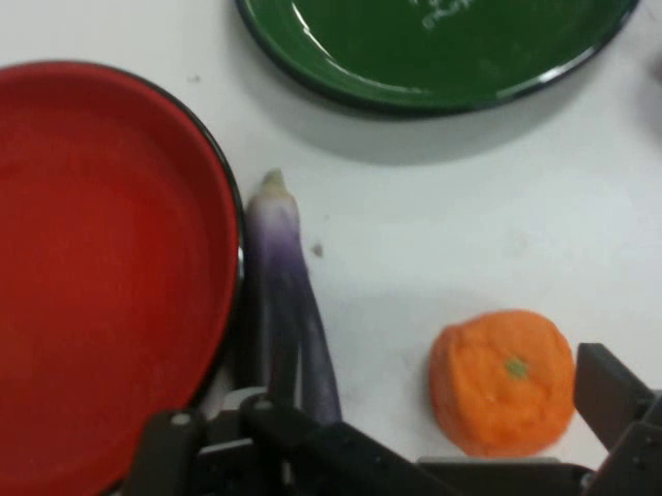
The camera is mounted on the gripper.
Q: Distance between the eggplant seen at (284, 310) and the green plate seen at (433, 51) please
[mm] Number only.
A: 160
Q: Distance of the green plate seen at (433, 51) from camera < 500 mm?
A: Yes
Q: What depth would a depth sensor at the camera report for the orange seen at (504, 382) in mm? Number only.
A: 240
